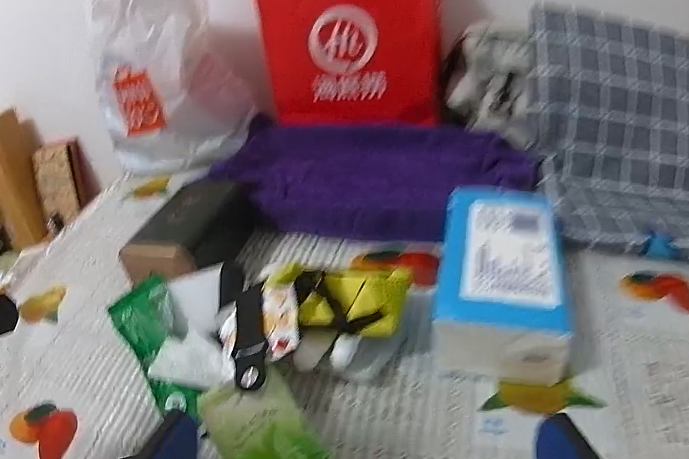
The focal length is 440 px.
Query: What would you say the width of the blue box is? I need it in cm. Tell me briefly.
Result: Maybe 8.8 cm.
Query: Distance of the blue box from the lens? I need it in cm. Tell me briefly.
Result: Looks like 27.8 cm.
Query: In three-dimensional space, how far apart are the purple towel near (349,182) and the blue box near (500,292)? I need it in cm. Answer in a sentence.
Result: That's roughly 28.6 cm.
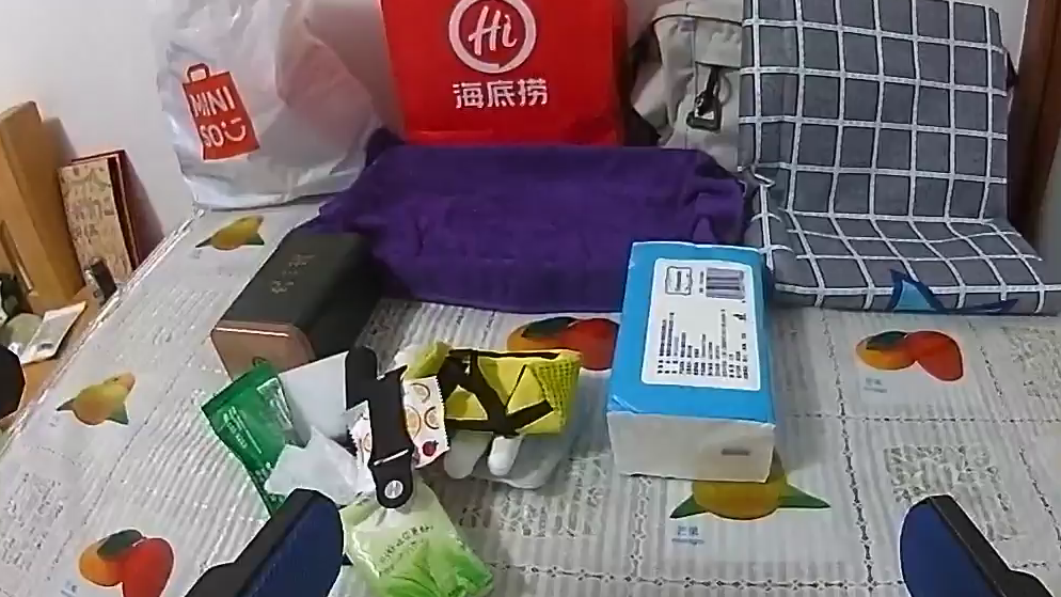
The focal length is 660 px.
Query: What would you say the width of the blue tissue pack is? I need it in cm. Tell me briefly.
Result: Maybe 8.7 cm.
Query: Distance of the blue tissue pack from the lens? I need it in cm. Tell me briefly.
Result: Looks like 35.2 cm.
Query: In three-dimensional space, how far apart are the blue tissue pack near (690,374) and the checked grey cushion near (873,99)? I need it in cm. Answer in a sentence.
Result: That's roughly 34.3 cm.
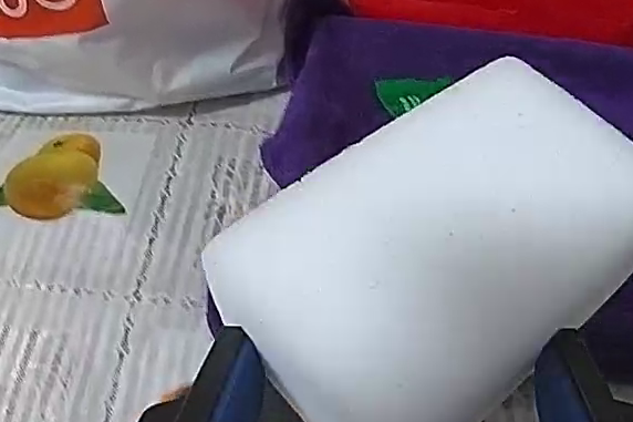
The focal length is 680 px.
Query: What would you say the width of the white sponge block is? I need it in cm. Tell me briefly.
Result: Maybe 5.0 cm.
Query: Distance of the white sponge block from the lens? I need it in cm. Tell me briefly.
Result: Looks like 11.2 cm.
